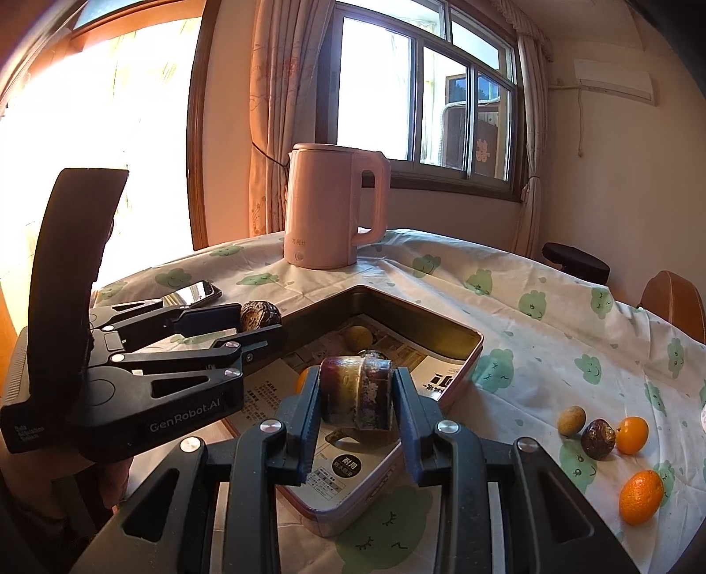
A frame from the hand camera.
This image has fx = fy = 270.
Looking at this photo, what's the depth of the surface at <324, 327>? No need to be exact. Spell it out.
Twenty-eight centimetres.
What's the z-distance of the banded fruit at <355, 392> from the camera? No need to be exact. Spell it out.
Ten centimetres.
What's the range from the camera to the surface at <559, 384>? No need to be exact. Spell it out.
Twenty-one centimetres.
